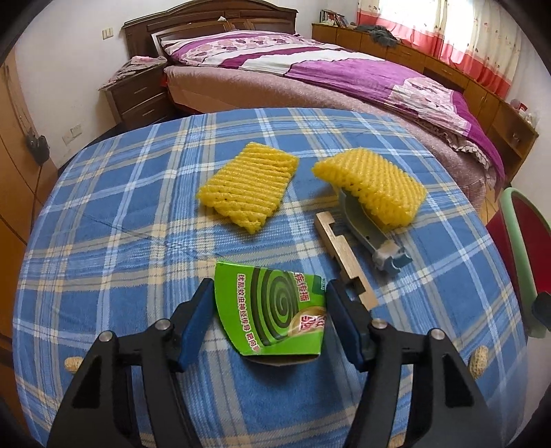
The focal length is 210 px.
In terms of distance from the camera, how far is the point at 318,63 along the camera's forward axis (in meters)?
0.685

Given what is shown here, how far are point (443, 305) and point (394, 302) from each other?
49 millimetres

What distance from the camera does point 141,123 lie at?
3.827 feet

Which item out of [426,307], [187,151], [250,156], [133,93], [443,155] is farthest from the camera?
[133,93]

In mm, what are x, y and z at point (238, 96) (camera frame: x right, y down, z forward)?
(-158, -607, 833)

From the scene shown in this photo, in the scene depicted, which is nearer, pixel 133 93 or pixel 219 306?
pixel 219 306

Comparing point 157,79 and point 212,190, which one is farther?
point 157,79

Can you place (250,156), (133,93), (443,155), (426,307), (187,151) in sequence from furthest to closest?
(133,93) → (443,155) → (187,151) → (250,156) → (426,307)

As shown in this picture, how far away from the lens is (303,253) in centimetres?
14.1

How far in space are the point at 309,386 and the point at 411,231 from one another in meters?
0.143

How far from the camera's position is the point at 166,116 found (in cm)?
129.8

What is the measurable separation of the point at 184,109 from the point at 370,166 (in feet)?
4.825

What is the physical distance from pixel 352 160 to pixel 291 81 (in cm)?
74.2

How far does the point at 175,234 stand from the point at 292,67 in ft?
2.937

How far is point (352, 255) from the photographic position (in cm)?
12.9

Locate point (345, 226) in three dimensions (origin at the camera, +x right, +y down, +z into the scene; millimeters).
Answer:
(55, -1, 155)

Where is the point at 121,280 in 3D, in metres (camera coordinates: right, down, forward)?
(-0.111, 0.038, 0.122)

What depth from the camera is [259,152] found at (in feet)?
0.589

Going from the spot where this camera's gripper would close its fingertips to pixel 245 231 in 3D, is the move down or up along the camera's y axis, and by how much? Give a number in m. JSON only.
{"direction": "up", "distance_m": 0.033}

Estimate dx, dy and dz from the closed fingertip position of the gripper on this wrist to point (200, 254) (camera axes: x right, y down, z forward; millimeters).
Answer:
(-49, -17, 7)

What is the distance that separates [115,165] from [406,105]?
770 millimetres

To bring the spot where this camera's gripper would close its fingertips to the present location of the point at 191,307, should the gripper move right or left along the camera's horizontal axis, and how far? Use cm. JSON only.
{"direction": "left", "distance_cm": 3.8}

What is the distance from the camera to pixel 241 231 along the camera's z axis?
0.150 meters

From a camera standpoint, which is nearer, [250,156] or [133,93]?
[250,156]

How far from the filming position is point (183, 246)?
140 millimetres

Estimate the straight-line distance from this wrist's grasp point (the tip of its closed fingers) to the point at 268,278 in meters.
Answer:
0.020

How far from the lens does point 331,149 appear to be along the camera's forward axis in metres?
0.217
